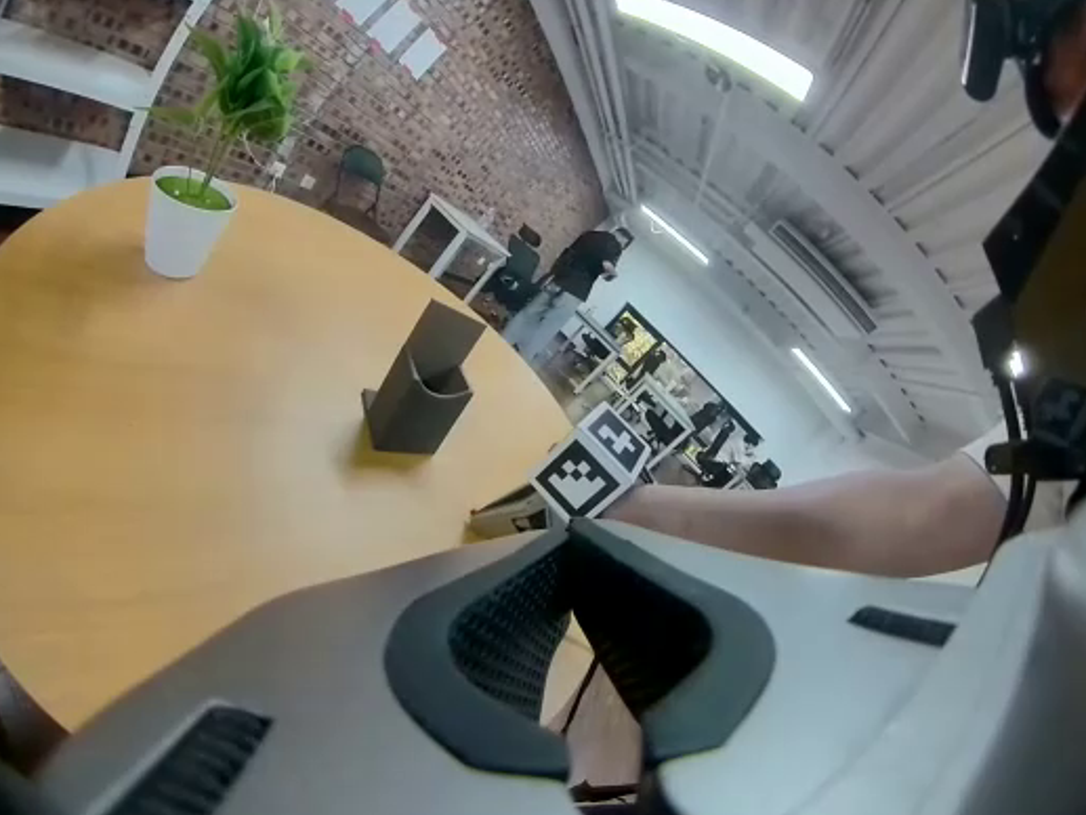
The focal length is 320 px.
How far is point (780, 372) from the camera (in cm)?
381.5
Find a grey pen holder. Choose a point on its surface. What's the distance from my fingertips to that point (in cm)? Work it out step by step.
Where the fingertips would meet: at (589, 518), depth ≈ 11.0 cm
Grey pen holder: at (419, 387), depth ≈ 27.9 cm
Forward = object depth − fingertip depth = 27.9 − 11.0 = 16.9 cm
Right of the fingertips ≈ -14.7 cm
Down from the fingertips ≈ -4.0 cm
Distance = √(forward² + right² + down²) = √(16.9² + (-14.7)² + (-4.0)²) = 22.8 cm
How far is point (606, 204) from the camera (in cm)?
448.9
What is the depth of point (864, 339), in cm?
270.8
